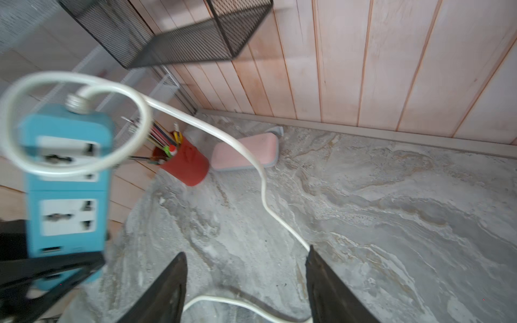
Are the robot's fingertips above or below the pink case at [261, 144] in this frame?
below
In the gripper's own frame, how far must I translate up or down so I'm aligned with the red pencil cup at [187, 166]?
down 123 millimeters
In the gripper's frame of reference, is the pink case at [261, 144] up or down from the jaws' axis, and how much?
down 67 millimeters
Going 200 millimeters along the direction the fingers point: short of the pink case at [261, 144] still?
yes
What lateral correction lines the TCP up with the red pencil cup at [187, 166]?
left 151 millimeters
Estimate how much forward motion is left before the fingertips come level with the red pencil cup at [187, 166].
~322 millimeters
